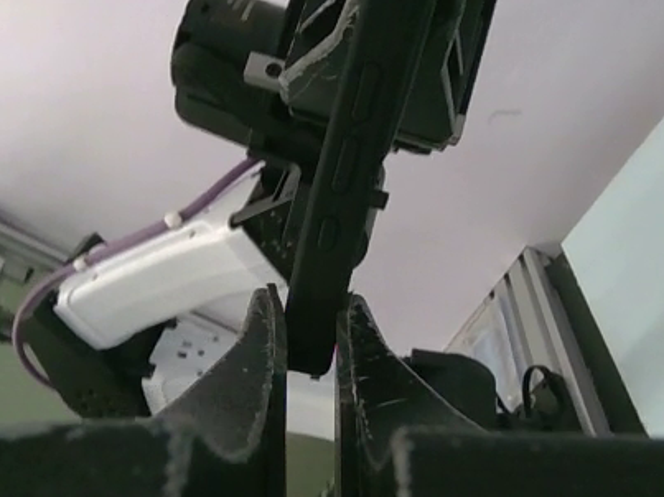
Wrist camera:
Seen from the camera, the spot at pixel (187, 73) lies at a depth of 30.5 cm.
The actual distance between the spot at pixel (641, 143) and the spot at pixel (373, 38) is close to 63.9 cm.
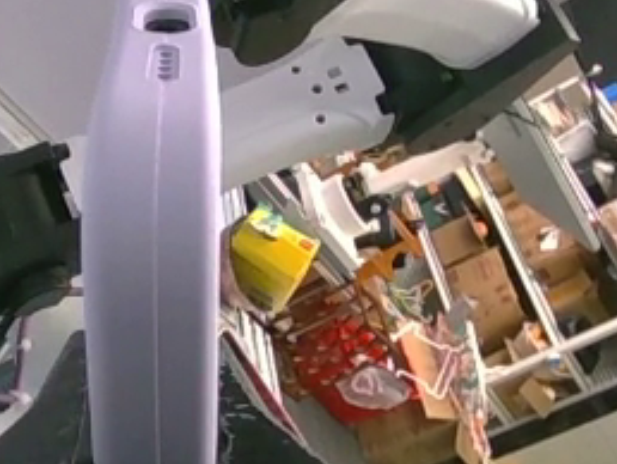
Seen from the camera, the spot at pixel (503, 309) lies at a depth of 485.0 cm.
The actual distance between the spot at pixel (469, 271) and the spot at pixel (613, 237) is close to 71.2 cm.
